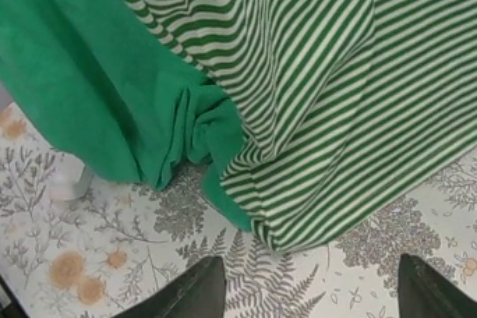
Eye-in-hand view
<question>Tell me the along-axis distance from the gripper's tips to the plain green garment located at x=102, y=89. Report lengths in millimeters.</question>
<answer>The plain green garment located at x=102, y=89: 320 mm.</answer>
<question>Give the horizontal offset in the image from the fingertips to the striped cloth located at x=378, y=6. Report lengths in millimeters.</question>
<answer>Around 46 mm right.</answer>
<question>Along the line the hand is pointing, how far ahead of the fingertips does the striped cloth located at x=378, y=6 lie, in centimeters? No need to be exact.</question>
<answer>Around 29 cm forward.</answer>
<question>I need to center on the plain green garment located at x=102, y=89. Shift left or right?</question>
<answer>Left, as far as I can tell.</answer>
